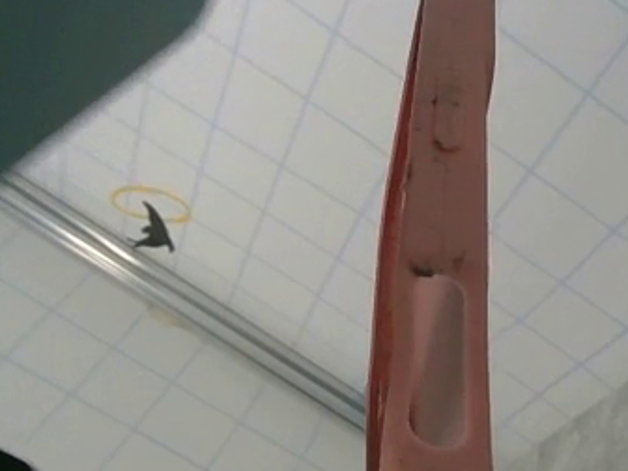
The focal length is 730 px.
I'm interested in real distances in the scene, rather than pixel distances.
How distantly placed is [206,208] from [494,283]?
309 millimetres

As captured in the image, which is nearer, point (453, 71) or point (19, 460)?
point (453, 71)

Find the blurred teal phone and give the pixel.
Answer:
[23, 14]

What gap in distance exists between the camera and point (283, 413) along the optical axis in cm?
84.9

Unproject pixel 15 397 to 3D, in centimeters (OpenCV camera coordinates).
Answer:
(-30.1, 16.6, 77.9)

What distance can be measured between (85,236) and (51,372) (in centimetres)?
16.4

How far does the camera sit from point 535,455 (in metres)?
0.73

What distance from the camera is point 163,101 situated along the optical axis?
0.71 metres

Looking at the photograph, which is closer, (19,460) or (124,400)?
(19,460)

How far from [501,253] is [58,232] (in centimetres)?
51.7

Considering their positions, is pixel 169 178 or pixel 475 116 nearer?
pixel 475 116

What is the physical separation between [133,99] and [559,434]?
1.723 feet

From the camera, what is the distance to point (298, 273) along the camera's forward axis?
77.9 cm

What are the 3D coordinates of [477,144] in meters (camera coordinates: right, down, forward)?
(0.021, -0.011, 0.093)

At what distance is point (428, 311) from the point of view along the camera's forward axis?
76mm

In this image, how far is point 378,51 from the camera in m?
0.56

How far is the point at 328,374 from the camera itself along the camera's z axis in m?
0.86

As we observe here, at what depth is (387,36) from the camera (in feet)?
1.82
